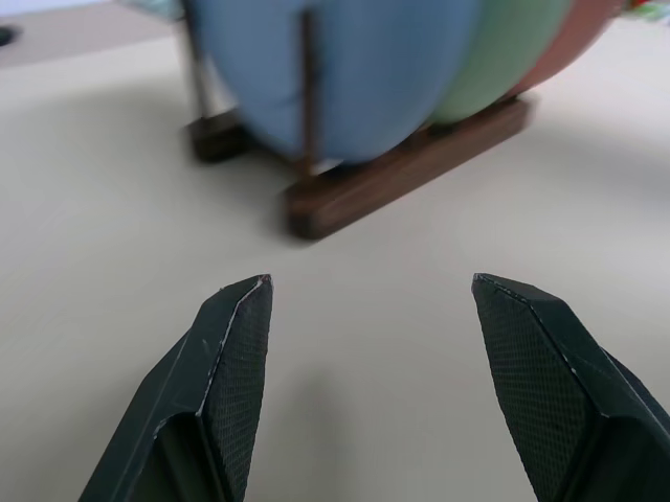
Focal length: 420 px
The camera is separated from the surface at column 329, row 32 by 14.1 centimeters.
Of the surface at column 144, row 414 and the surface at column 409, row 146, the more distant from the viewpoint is the surface at column 409, row 146.
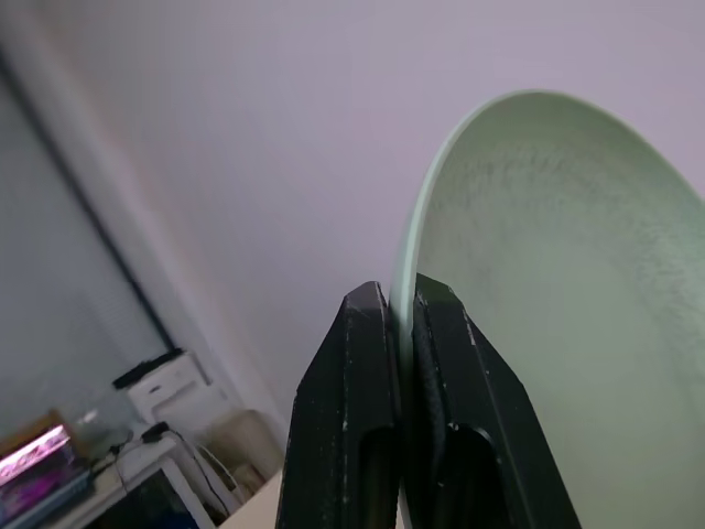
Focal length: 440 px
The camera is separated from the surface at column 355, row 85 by 79.1 centimeters.
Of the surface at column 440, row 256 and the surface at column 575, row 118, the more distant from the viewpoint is the surface at column 575, row 118.
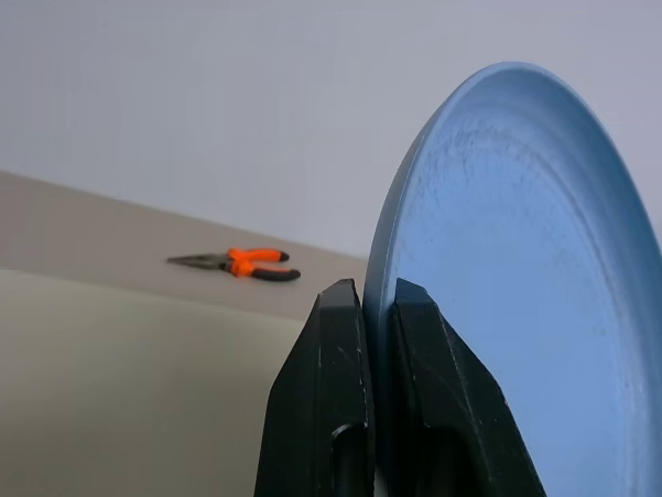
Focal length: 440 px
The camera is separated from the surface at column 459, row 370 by 6.7 centimeters.
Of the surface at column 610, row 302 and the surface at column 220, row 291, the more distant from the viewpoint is the surface at column 220, row 291.
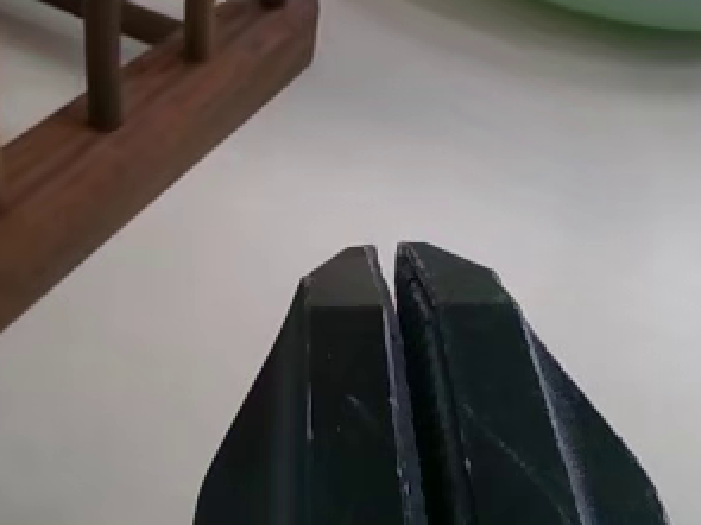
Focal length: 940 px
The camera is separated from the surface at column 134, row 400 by 17.5 centimeters.
